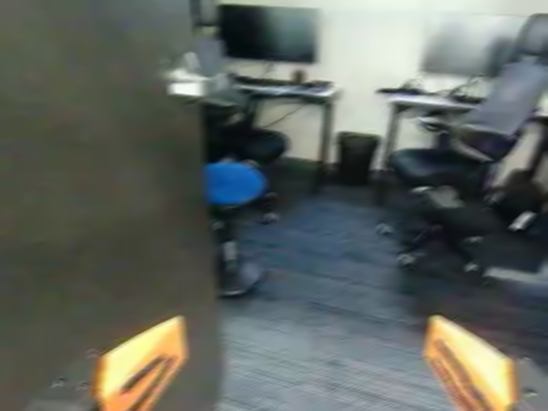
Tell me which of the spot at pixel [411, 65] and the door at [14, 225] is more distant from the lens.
spot at pixel [411, 65]
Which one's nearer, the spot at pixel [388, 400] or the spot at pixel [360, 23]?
spot at pixel [388, 400]
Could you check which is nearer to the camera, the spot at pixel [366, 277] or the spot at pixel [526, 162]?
spot at pixel [366, 277]
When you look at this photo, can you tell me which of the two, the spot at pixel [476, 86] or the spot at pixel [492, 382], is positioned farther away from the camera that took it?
spot at pixel [476, 86]
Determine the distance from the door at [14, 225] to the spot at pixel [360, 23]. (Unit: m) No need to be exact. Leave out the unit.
2.9
